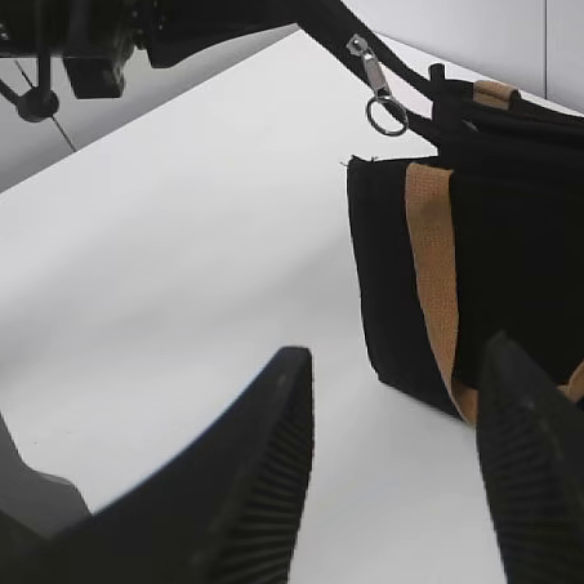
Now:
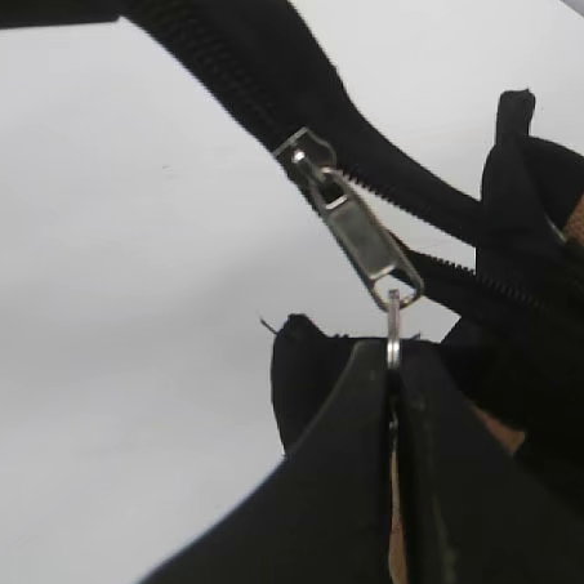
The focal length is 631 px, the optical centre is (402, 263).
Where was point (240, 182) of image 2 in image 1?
[297, 213]
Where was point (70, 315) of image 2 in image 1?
[205, 301]
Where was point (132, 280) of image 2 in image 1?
[240, 276]
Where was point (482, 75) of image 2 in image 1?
hidden
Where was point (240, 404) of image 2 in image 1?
[324, 321]
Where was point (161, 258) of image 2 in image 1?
[256, 261]
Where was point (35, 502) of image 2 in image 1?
[208, 395]
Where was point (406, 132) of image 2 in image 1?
hidden
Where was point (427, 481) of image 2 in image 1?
on the gripper
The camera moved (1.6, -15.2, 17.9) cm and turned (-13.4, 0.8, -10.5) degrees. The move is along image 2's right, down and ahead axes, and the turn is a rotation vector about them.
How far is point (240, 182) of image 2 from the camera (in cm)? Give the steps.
Match in image 1: (297, 213)
Lens distortion: small
Corrected for the turn = (297, 213) rotated by (13.4, -0.8, 10.5) degrees = (308, 39)
Disparity in y = 39 - 182 = -143 px
Pixels from centre = 39 - 263 = -224 px
Depth = (focal length * move down - pixels from centre * move ahead) / disparity = (631 * (-15.2) - (-224) * 17.9) / (-143) = (-9591.2 - (-4009.6)) / (-143) = -5581.6 / (-143) = 39.0 cm
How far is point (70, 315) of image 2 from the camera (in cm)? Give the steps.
Match in image 1: (205, 301)
Lens distortion: small
Corrected for the turn = (205, 301) rotated by (13.4, -0.8, 10.5) degrees = (201, 114)
Disparity in y = 114 - 315 = -201 px
Pixels from centre = 114 - 263 = -149 px
Depth = (focal length * move down - pixels from centre * move ahead) / disparity = (631 * (-15.2) - (-149) * 17.9) / (-201) = (-9591.2 - (-2667.1)) / (-201) = -6924.1 / (-201) = 34.4 cm
